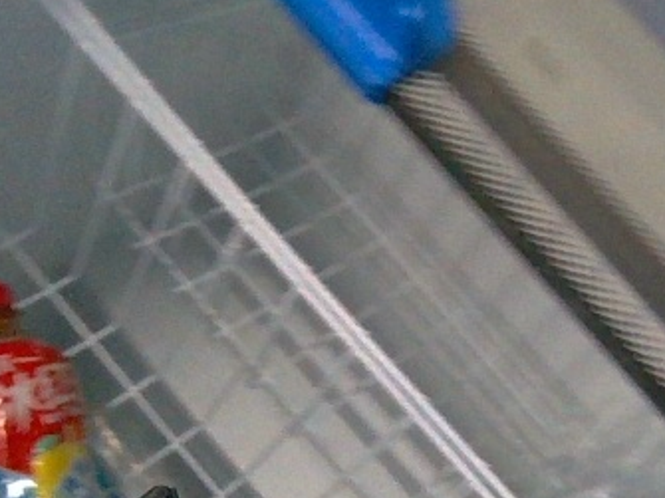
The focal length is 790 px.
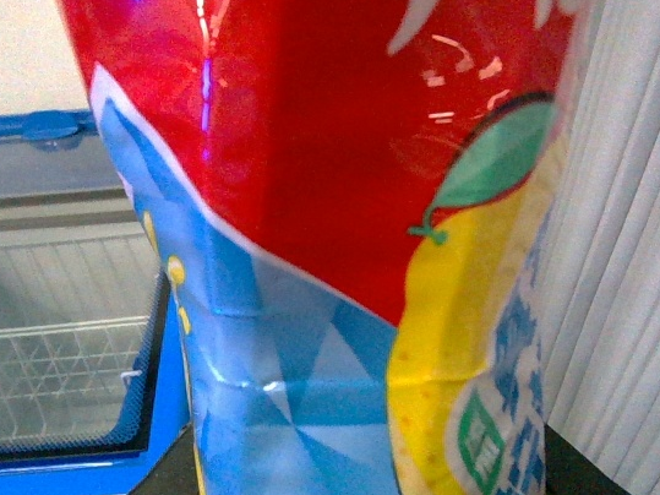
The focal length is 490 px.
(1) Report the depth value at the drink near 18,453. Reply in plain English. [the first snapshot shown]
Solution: The estimated depth of the drink near 18,453 from the camera is 37.9 cm.
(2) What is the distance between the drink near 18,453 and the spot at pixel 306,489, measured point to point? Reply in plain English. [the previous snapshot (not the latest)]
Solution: The spot at pixel 306,489 lies at a distance from the drink near 18,453 of about 19.9 cm.
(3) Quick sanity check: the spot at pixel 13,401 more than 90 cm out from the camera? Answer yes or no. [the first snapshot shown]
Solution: No
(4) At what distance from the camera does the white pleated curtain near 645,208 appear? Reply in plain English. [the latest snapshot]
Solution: In camera coordinates, the white pleated curtain near 645,208 has a depth of 49.8 cm.
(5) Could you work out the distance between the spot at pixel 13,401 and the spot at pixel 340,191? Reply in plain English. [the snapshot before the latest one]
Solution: The direct distance between the spot at pixel 13,401 and the spot at pixel 340,191 works out to 27.0 cm.
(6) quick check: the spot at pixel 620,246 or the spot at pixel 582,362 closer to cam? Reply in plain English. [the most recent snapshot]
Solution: From the camera's viewpoint, the closer of the spot at pixel 620,246 and the spot at pixel 582,362 is the spot at pixel 620,246.
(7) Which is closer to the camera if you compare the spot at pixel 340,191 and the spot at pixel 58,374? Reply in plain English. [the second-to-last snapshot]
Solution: Between the spot at pixel 58,374 and the spot at pixel 340,191, the nearer to the camera turns out to be the spot at pixel 58,374.
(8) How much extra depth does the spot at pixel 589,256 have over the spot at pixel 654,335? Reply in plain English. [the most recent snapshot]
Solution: The range offset of the spot at pixel 589,256 beyond the spot at pixel 654,335 is 9.0 cm.
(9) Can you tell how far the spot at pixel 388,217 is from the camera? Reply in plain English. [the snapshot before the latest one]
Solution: The distance from the camera to the spot at pixel 388,217 is 57.0 cm.
